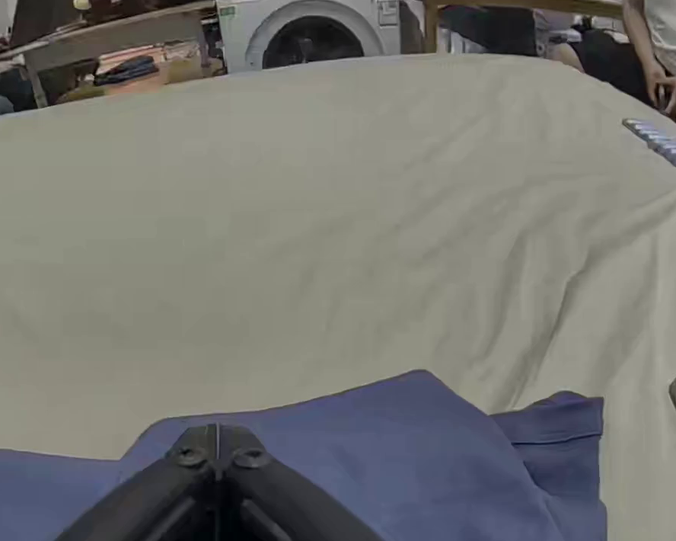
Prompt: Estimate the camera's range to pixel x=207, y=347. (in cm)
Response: About 28.0 centimetres.

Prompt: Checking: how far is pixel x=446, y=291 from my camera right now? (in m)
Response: About 0.326 metres.

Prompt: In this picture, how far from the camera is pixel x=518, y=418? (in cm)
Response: About 22.6 centimetres.

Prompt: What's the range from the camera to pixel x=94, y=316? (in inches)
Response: About 11.6 inches.

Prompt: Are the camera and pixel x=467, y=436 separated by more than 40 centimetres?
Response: No.

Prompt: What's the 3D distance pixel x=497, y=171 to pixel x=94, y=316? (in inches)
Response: About 17.1 inches.

